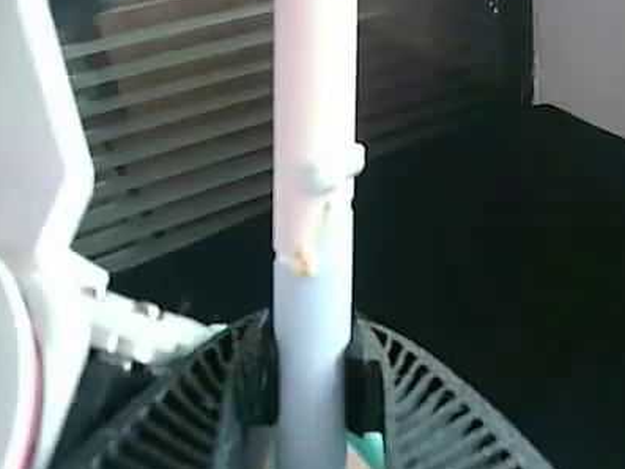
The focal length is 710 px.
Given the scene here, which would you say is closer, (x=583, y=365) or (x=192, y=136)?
(x=583, y=365)

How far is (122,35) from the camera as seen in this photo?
0.602m

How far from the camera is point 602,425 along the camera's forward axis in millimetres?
410

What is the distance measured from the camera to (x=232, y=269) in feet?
2.115

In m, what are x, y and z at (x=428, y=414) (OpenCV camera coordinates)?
(0.017, 0.027, 0.104)

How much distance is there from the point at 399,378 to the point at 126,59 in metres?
0.551

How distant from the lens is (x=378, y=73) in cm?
71.9

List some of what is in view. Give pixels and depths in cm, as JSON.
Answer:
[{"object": "pale pen", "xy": [314, 164], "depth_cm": 12.0}]

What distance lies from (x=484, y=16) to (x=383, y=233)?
11.20 inches

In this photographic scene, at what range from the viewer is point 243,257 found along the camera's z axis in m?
0.659

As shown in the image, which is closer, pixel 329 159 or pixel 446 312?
pixel 329 159

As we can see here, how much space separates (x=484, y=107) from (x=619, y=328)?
1.254 ft

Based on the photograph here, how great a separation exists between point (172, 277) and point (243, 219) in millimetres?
95

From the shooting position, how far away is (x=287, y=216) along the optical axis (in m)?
0.125

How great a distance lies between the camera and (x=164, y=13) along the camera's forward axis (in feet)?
1.994

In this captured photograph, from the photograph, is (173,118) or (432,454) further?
(173,118)

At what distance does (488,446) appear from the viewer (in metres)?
0.097

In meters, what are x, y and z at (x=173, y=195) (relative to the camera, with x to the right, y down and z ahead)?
(-0.130, -0.036, 0.679)
